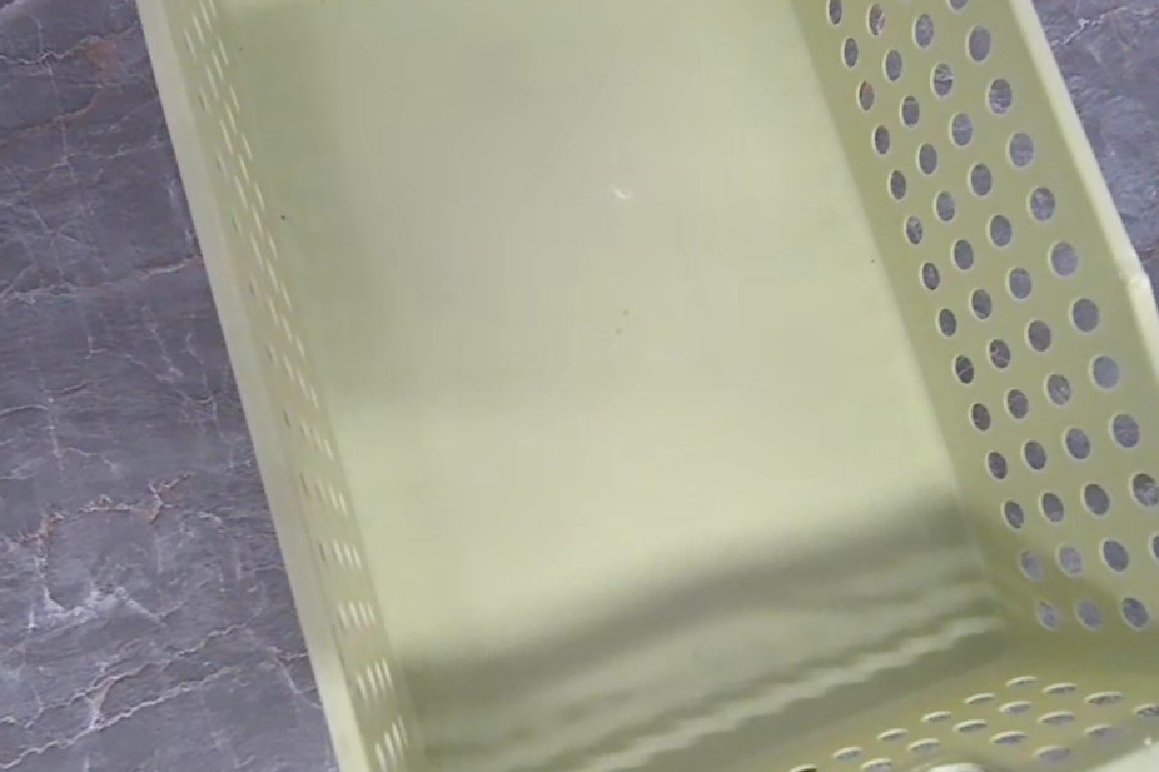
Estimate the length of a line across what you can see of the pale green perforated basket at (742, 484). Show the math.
Actual size ≈ 21.3 cm
Edge pixels: (247, 416), (1103, 188)
Size in the image = √((1103 − 247)² + (416 − 188)²) = 886 px
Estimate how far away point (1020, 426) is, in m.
0.250
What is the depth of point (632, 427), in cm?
27.0
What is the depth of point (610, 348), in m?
0.273
